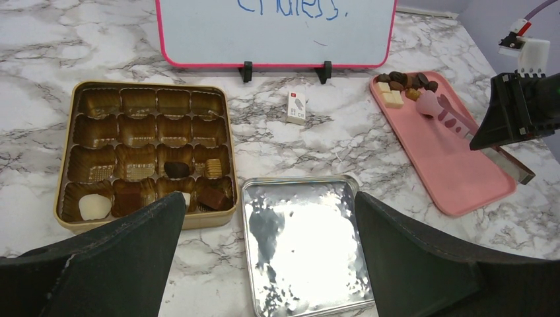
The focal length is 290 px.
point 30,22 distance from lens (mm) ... 420
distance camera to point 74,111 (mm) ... 328
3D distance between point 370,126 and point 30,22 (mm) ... 566
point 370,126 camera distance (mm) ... 529
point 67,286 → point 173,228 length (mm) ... 65
